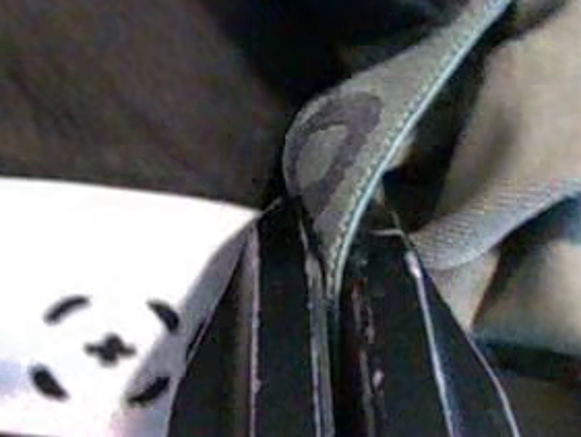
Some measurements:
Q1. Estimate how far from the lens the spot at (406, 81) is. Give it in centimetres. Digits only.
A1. 9.3

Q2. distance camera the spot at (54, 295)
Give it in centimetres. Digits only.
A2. 9.3

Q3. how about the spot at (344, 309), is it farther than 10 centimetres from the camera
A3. No.

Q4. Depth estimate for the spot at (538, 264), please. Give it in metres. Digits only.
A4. 0.100

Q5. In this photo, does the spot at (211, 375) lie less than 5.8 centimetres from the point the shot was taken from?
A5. No.

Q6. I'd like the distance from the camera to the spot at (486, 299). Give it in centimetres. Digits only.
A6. 10.5

